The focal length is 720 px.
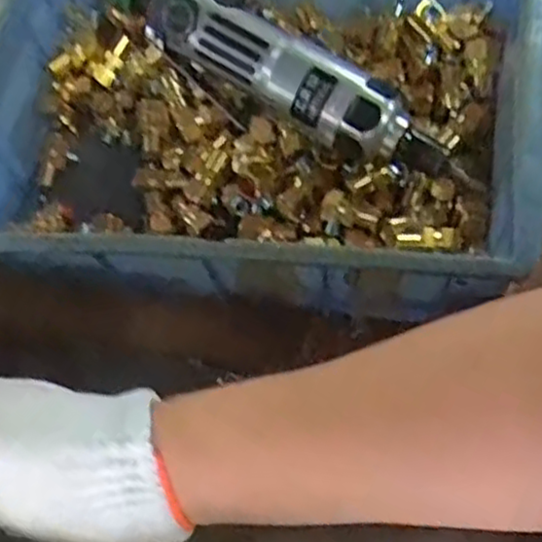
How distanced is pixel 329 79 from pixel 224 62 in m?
0.059

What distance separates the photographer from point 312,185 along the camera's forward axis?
390 mm

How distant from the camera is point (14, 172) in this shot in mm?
409

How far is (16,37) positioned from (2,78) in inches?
1.11

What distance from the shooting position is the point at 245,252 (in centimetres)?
31.8

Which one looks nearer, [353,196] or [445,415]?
[445,415]

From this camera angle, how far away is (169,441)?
0.254 metres

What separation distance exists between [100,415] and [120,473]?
2.5 cm

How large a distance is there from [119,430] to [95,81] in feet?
0.811

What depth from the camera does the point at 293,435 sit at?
0.846 ft

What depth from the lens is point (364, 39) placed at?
17.13 inches

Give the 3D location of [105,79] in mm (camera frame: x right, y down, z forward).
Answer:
(-99, -114, 434)

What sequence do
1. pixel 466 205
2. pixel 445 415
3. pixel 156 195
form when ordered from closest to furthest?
1. pixel 445 415
2. pixel 466 205
3. pixel 156 195

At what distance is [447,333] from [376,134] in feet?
0.431

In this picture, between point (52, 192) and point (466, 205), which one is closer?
point (466, 205)

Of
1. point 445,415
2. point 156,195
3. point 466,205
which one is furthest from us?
point 156,195

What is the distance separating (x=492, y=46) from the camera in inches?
15.77

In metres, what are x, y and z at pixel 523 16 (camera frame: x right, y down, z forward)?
(0.123, -0.124, 0.360)

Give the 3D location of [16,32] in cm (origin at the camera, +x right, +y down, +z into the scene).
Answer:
(-14.6, -13.6, 41.8)

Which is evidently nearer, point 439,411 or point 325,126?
point 439,411

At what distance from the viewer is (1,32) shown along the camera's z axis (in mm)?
408

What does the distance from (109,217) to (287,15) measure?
159 mm

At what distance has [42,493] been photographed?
248 millimetres
